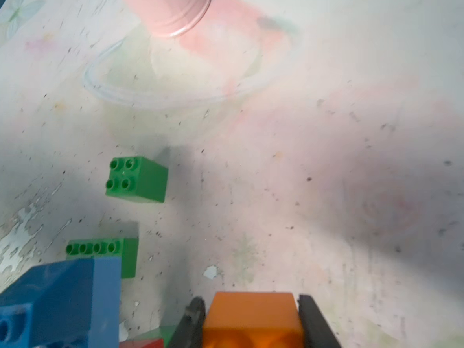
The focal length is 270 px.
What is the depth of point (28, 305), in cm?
11.1
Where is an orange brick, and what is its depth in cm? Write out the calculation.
Position in the image: (253, 347)
Edges: (203, 337), (302, 337)
Size in the image = 302 − 203 = 99 px
True size ≈ 2.8 cm
Depth = focal length × true size ÷ size in the image = 270 × 2.8 ÷ 99 = 7.6 cm
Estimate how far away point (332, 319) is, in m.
0.18
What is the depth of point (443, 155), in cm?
19.3
